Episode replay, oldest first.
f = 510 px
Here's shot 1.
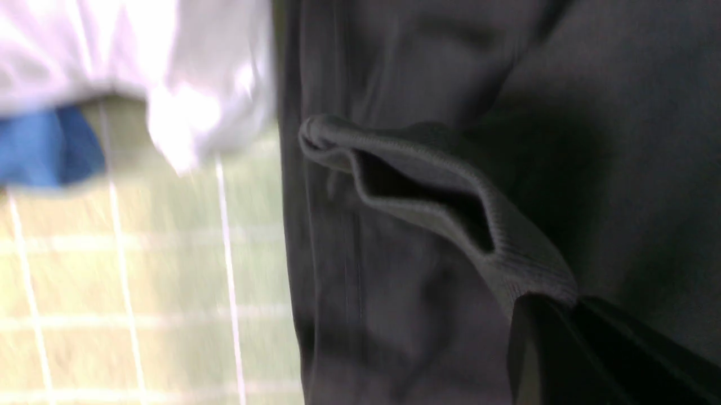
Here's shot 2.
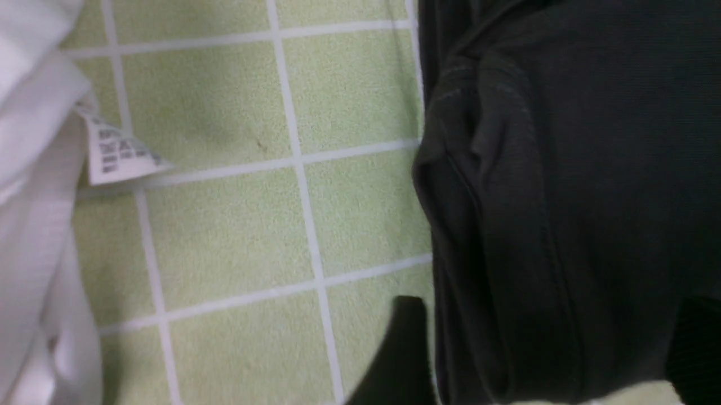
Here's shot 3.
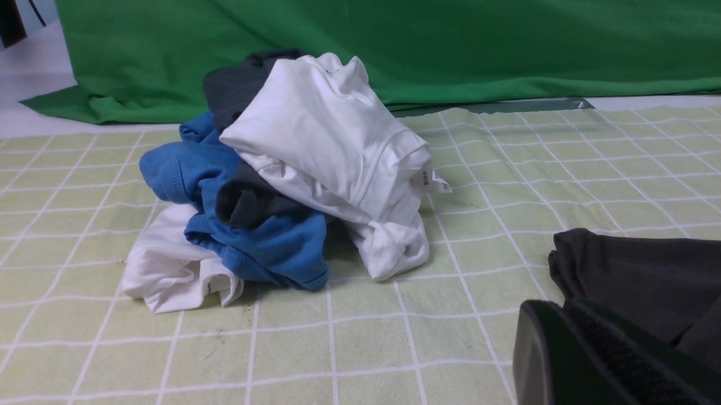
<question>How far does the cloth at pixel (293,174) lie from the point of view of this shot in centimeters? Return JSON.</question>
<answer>{"value_cm": 34.3}</answer>
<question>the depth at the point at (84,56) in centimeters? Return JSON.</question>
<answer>{"value_cm": 60.8}</answer>
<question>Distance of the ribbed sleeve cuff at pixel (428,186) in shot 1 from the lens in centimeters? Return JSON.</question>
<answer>{"value_cm": 13.9}</answer>
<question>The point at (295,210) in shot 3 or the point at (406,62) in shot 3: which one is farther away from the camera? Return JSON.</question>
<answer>{"value": "point at (406,62) in shot 3"}</answer>
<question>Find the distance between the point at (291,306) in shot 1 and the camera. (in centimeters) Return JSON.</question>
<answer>{"value_cm": 23.6}</answer>
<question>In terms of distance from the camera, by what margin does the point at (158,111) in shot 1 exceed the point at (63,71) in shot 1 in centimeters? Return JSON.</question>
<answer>{"value_cm": 3.0}</answer>
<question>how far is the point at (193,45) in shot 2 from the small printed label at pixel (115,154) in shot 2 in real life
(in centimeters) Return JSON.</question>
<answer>{"value_cm": 5.1}</answer>
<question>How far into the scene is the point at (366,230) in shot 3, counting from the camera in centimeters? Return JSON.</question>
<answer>{"value_cm": 36.5}</answer>
